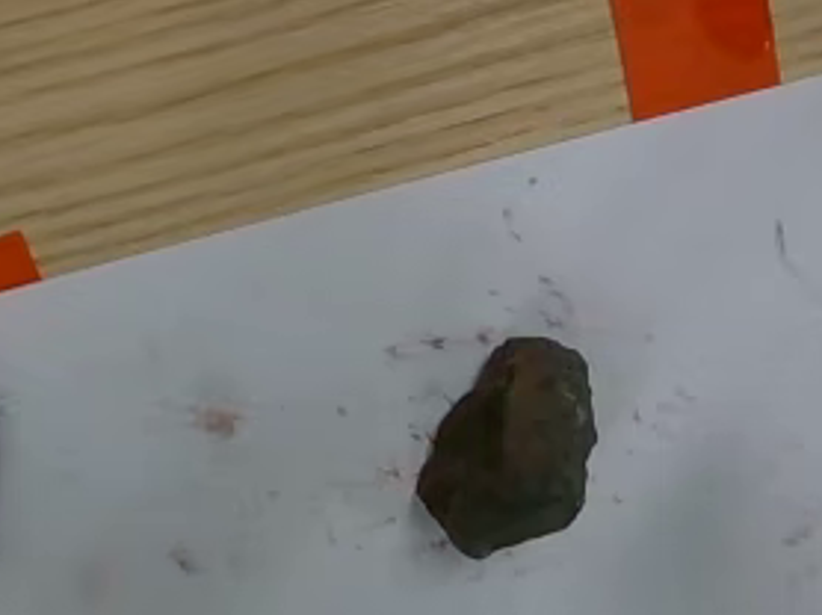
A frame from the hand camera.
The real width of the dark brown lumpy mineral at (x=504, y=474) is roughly 20mm.
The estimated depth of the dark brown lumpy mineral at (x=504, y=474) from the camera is 145mm.
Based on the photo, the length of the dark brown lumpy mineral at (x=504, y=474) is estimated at 30mm.
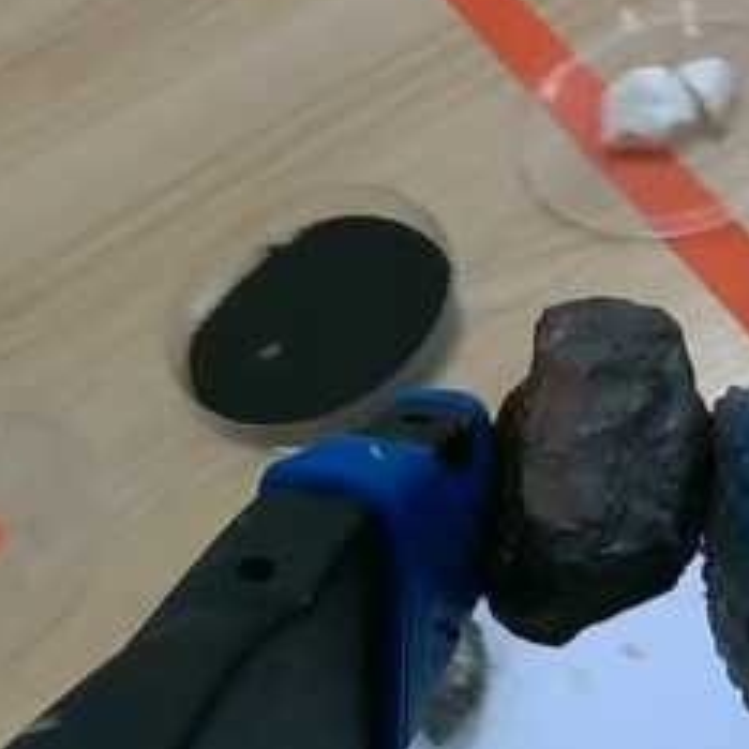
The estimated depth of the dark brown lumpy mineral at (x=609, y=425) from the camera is 135mm.
